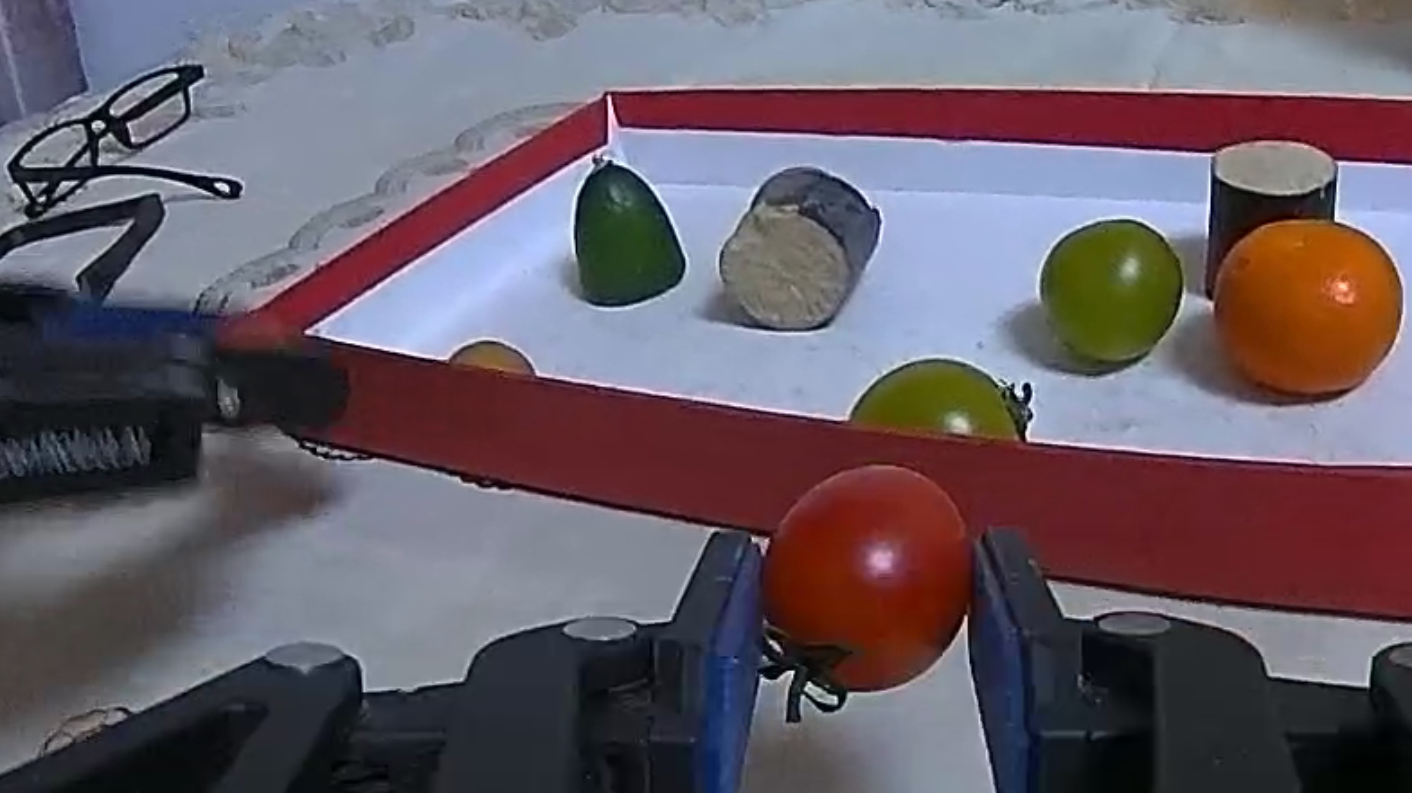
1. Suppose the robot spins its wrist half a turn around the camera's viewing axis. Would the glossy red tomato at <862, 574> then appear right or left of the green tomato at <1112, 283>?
Right
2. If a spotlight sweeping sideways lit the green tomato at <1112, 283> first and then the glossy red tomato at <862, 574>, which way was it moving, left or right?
Left
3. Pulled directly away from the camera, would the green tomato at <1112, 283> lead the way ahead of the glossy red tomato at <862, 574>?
Yes
